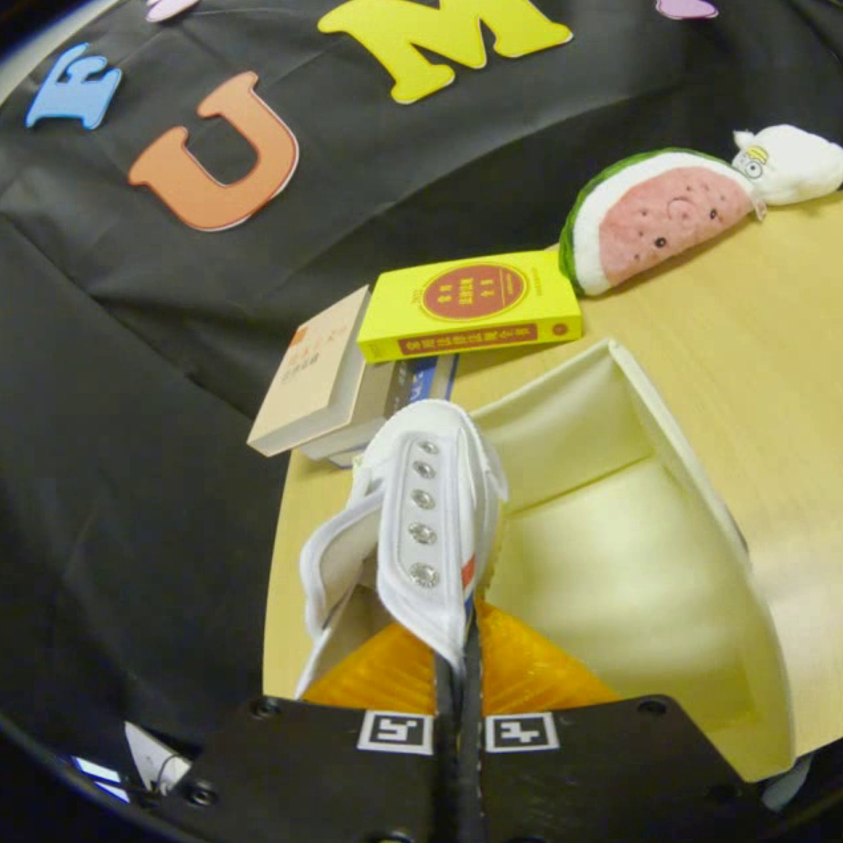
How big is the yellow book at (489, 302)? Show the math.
Actual size ≈ 26.0 cm
Edge pixels: (365, 316), (574, 293)
Size in the image = √((574 - 365)² + (316 - 293)²) = 210 px
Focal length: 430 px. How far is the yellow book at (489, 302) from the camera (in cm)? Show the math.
Distance from the camera = focal length × actual size / size in the image = 430 × 26.0 / 210 = 53.2 cm
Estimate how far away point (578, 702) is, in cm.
7.6
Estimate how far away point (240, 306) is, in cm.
74.2
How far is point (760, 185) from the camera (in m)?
0.409
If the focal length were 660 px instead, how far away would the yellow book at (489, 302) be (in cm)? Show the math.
Distance from the camera = focal length × actual size / size in the image = 660 × 26.0 / 210 = 81.7 cm
